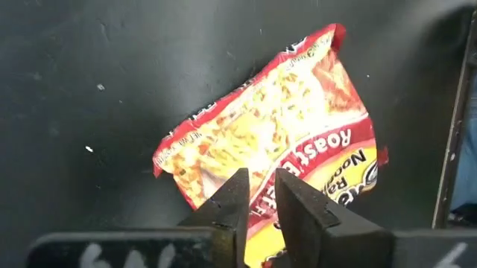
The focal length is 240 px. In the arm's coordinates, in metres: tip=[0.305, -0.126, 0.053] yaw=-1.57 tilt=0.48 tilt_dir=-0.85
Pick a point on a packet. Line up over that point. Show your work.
Packet: pixel (291, 123)
Going straight down, the gripper lands at: (252, 174)
Gap right in the picture ≈ 0.022 m
Gap up in the picture ≈ 0.025 m
Picture right, in the arm's axes = (cos(yaw), sin(yaw)) = (cos(-1.57), sin(-1.57)) = (0.001, -1.000)
Picture up, in the arm's axes = (-sin(yaw), cos(yaw)) = (1.000, 0.001)
Move = gap right * picture right + gap up * picture up = 0.022 * (0.001, -1.000) + 0.025 * (1.000, 0.001) = (0.025, -0.022) m
New position = tip + move = (0.305, -0.126) + (0.025, -0.022) = (0.330, -0.148) m
Distance to move = sqrt(0.025^2 + (-0.022)^2) = 0.033 m
Lined up to begin with (within 0.02 m)? 0.033 >= 0.02, so no
